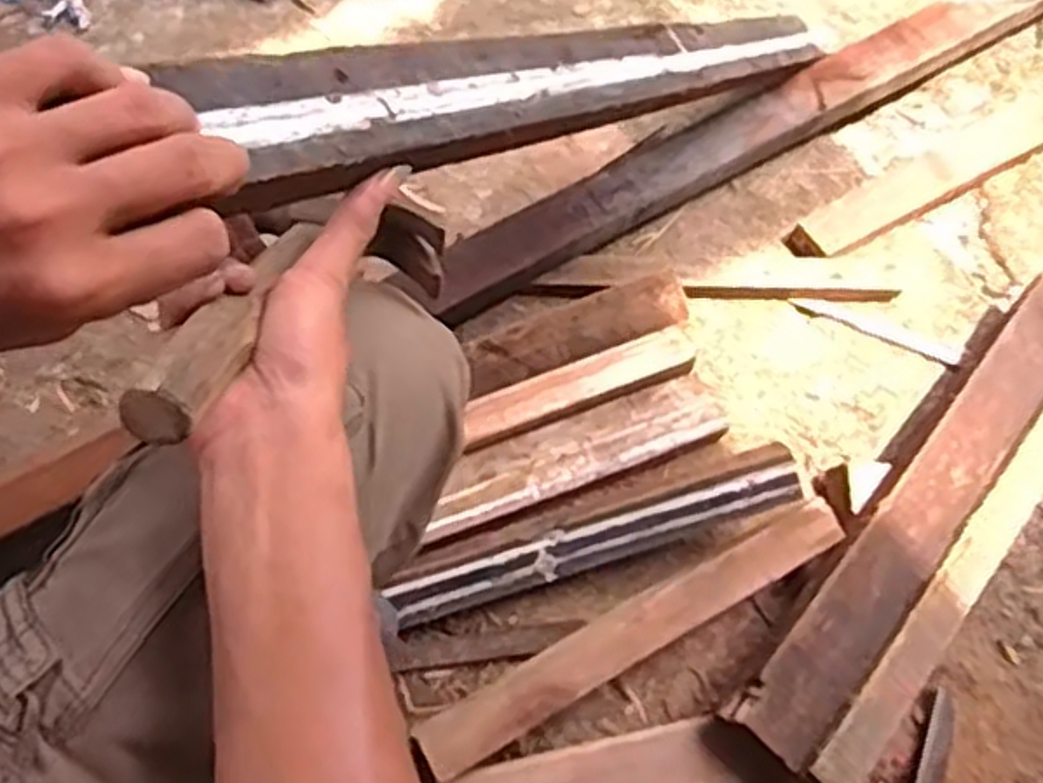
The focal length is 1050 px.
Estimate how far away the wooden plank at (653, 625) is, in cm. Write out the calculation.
Opposite edges: (424, 758), (831, 510)
Real size ≈ 38.5 cm
Size in pixels = √((831 − 424)² + (758 − 510)²) = 477 px
Depth = focal length × real size / size in pixels = 1050 × 38.5 / 477 = 84.7 cm
